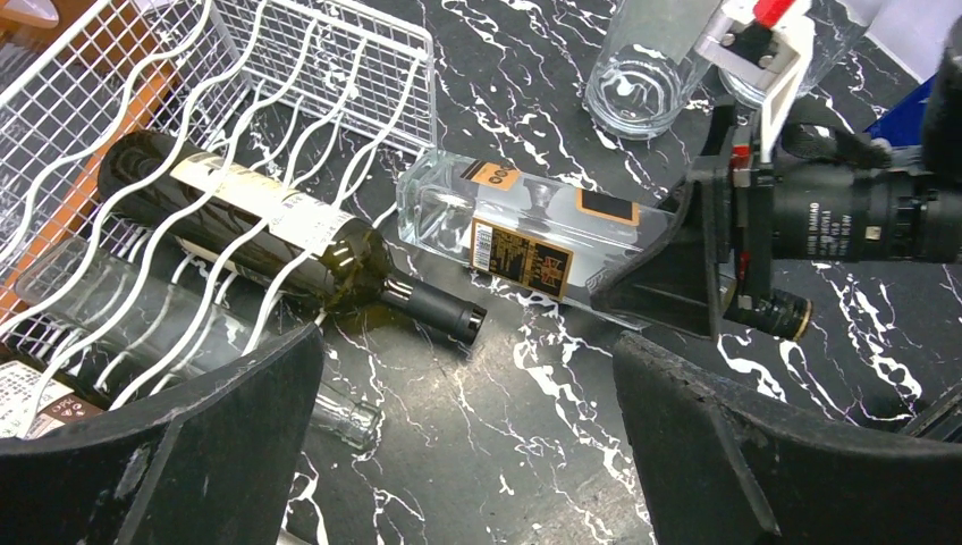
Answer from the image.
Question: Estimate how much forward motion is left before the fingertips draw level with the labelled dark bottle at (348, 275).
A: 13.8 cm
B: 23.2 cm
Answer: A: 13.8 cm

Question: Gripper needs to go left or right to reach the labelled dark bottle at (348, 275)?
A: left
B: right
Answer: A: left

